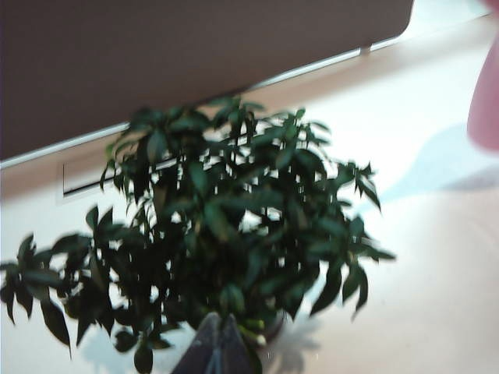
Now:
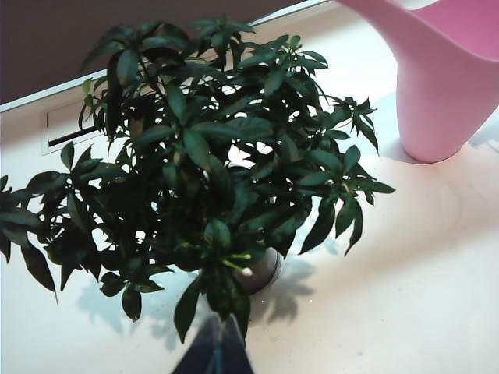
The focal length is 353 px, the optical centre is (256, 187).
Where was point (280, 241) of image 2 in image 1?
[289, 305]
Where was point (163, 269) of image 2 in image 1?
[175, 327]
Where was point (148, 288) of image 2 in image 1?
[159, 345]
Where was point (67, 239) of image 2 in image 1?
[85, 296]
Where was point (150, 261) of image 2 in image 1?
[162, 318]
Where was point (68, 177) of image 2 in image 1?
[92, 239]
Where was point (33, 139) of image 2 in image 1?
[47, 189]
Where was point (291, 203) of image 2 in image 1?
[300, 265]
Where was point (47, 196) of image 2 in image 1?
[71, 256]
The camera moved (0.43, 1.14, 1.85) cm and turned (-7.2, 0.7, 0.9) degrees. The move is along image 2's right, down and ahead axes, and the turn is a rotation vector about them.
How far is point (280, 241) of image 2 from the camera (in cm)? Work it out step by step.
Same point in image 1: (289, 305)
Lens distortion: small
With the camera's turn undone = (289, 305) rotated by (7.2, -0.7, -0.9) degrees = (285, 257)
Parallax in y = 257 - 241 = 16 px
Pixels from centre = 257 - 187 = 70 px
Depth = (focal length * move down - pixels from centre * move ahead) / parallax = (353 * 1.14 - 70 * 1.85) / 16 = (402.42 - 129.5) / 16 = 272.92 / 16 = 17.1 cm
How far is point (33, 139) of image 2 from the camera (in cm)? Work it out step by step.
Same point in image 1: (47, 189)
Lens distortion: small
With the camera's turn undone = (47, 189) rotated by (7.2, -0.7, -0.9) degrees = (39, 148)
Parallax in y = 148 - 139 = 9 px, too small to triangulate
Depth by eye ≈ 63.5 cm
